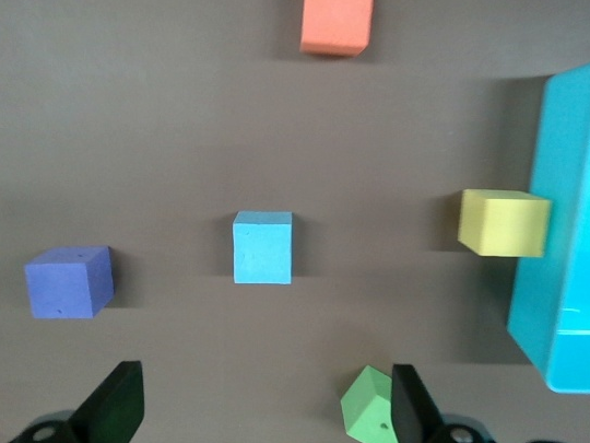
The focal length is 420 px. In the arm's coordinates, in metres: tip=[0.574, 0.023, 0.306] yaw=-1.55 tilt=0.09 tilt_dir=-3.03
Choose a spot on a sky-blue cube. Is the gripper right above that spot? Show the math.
Sky-blue cube: at (260, 233)
Spot straight below the gripper: (282, 225)
Error right in the image ≈ -0.022 m
Error up in the image ≈ -0.008 m
Image right, in the arm's axes = (cos(yaw), sin(yaw)) = (cos(-1.55), sin(-1.55)) = (0.021, -1.000)
Image up, in the arm's axes = (-sin(yaw), cos(yaw)) = (1.000, 0.021)
Move = error right × image right + error up × image up = -0.022 × (0.021, -1.000) + (-0.008) × (1.000, 0.021) = (-0.008, 0.022) m
Target = tip + move = (0.574, 0.023) + (-0.008, 0.022) = (0.566, 0.045) m
Distance to move = √((-0.008)² + 0.022²) = 0.023 m
Lined up (within 0.02 m)? 0.023 ≥ 0.02, so no
